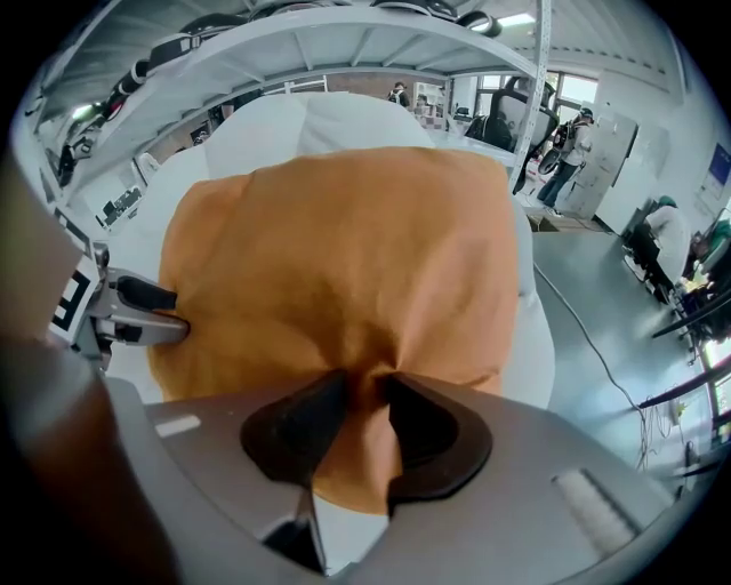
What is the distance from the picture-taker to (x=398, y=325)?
103 millimetres

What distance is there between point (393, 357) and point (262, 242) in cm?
11.5

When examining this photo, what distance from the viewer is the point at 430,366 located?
108 millimetres

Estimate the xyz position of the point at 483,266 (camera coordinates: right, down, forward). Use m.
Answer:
(0.090, -0.019, 0.118)

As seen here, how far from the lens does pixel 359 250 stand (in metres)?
0.106

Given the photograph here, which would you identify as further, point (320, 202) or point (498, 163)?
point (498, 163)

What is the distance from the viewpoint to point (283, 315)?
104 mm

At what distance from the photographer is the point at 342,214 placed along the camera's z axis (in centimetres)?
10.8

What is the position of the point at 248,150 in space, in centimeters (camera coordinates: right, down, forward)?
(-21.8, -26.0, 22.5)

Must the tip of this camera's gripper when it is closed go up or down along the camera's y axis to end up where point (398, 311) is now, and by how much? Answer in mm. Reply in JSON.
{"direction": "up", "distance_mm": 41}

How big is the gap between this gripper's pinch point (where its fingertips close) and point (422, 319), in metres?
0.055

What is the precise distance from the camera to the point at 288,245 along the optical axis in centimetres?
10.6

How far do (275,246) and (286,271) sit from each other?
0.020 meters

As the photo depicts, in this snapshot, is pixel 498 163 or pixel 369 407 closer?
pixel 369 407

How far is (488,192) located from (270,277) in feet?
0.610

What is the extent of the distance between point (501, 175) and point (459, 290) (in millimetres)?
138

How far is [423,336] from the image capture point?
0.108 m

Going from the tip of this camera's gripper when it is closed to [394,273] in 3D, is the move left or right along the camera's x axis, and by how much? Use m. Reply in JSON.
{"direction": "right", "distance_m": 0.024}

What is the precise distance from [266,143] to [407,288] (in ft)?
1.171

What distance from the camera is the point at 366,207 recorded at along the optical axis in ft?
0.357

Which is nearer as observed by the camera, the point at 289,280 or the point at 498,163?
the point at 289,280

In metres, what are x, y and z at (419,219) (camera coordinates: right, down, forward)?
(0.036, -0.049, 0.111)

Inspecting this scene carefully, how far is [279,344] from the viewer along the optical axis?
0.330 feet

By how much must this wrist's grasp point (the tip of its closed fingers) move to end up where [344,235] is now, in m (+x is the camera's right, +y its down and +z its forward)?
(-0.008, -0.089, 0.000)

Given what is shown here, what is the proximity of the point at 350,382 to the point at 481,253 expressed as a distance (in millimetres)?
131
